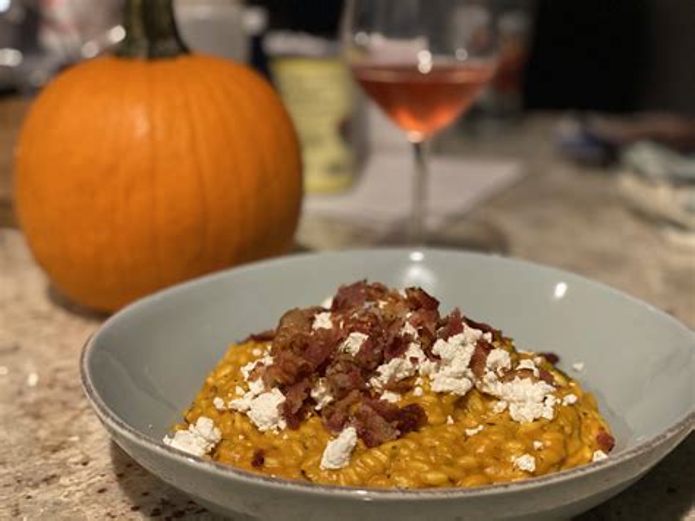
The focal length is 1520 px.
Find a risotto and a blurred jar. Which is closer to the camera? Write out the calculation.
Risotto: pixel (389, 401), depth ≈ 62.2 cm
Blurred jar: pixel (317, 106), depth ≈ 110.3 cm
Depths: 62.2 < 110.3
Closer to the camera: risotto
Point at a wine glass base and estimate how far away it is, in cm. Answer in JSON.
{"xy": [455, 238], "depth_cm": 102.3}
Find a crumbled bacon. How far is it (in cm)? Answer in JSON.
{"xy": [361, 366], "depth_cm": 62.8}
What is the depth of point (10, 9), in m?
1.211
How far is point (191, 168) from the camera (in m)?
0.817
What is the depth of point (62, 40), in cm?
111.9
